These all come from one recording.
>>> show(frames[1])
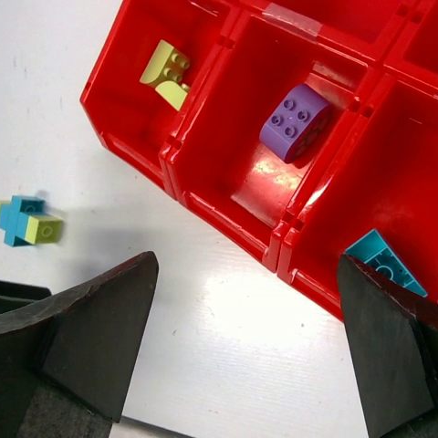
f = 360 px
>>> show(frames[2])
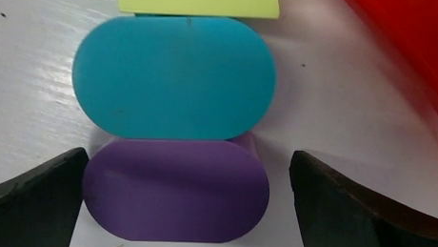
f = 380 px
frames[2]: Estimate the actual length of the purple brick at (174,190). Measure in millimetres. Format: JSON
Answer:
{"value_mm": 63}
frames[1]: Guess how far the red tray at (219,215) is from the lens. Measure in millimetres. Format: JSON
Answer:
{"value_mm": 320}
